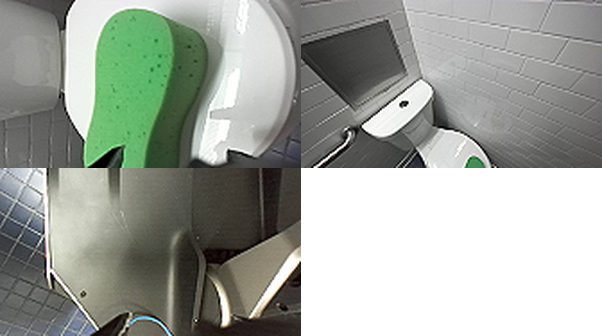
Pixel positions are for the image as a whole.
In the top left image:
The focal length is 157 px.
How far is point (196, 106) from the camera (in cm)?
17.5
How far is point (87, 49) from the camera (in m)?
0.345
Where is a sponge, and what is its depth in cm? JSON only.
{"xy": [134, 81], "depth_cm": 15.0}
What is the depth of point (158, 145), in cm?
15.7
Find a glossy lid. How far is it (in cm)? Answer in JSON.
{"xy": [251, 67], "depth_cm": 14.0}
